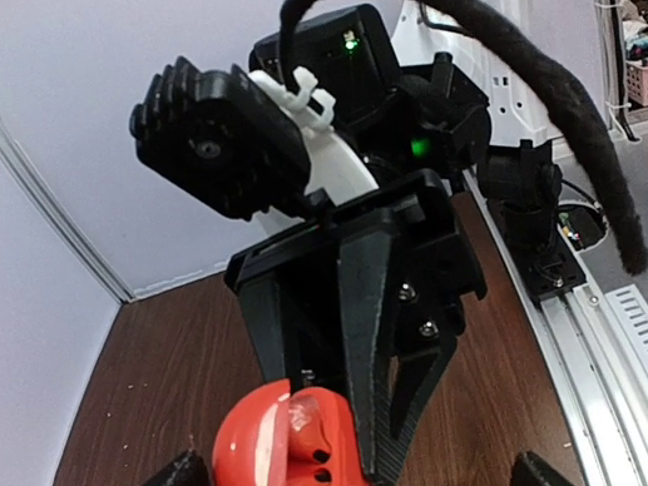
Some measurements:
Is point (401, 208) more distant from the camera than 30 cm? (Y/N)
N

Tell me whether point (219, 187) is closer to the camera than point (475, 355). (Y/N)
Y

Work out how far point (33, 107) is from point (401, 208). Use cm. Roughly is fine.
approximately 75 cm

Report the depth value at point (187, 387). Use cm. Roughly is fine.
approximately 54 cm

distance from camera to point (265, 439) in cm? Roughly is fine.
approximately 10 cm

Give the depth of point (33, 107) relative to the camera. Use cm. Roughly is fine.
approximately 61 cm

